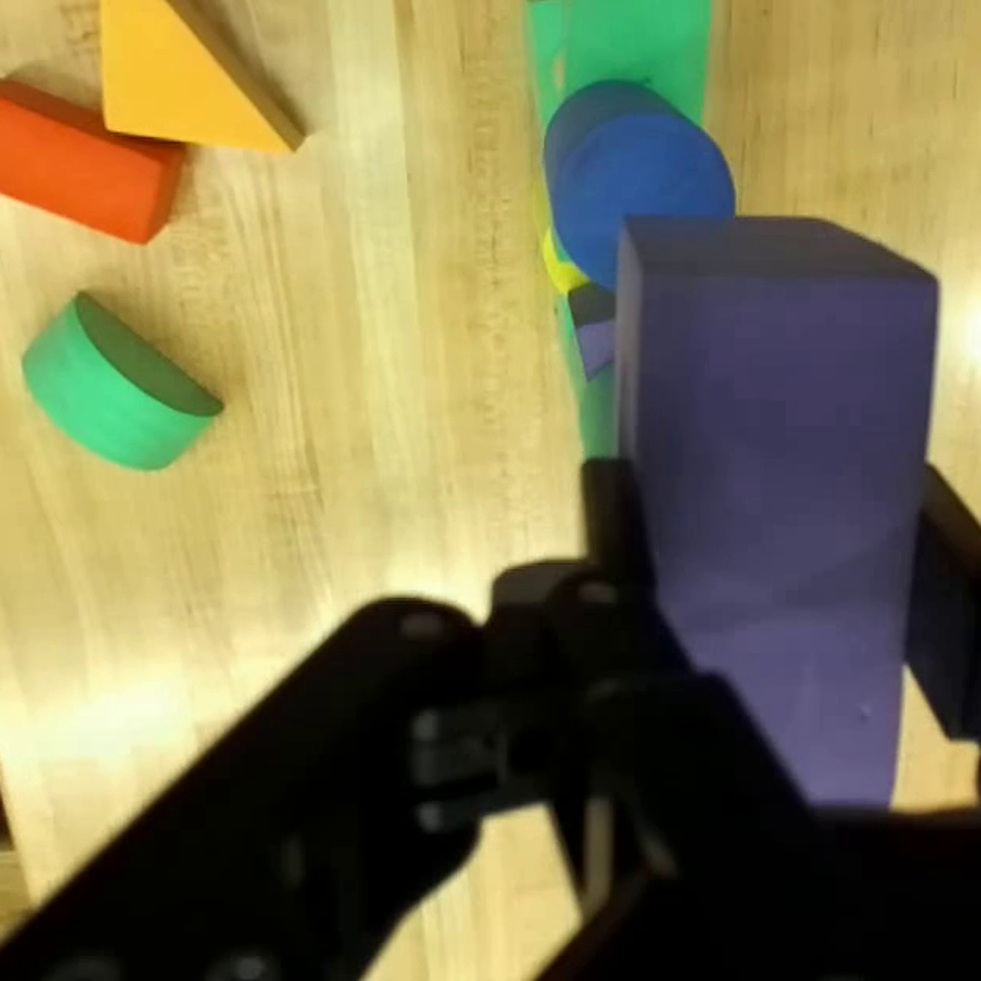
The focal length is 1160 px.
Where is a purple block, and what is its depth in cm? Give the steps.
Position in the image: (772, 313)
Endpoints: (642, 499), (917, 518)
Apparent size = sqrt((917 - 642)^2 + (518 - 499)^2) = 276 px
Actual size ≈ 3.8 cm
Depth = focal length * actual size / apparent size = 1160 * 3.8 / 276 = 16.0 cm
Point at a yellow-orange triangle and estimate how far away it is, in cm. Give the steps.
Position in the image: (183, 95)
Endpoints: (104, 118), (213, 28)
Apparent size = sqrt((213 - 104)^2 + (118 - 28)^2) = 141 px
Actual size ≈ 5.4 cm
Depth = focal length * actual size / apparent size = 1160 * 5.4 / 141 = 44.4 cm
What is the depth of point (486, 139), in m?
0.496
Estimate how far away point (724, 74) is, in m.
0.497
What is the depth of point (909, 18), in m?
0.498
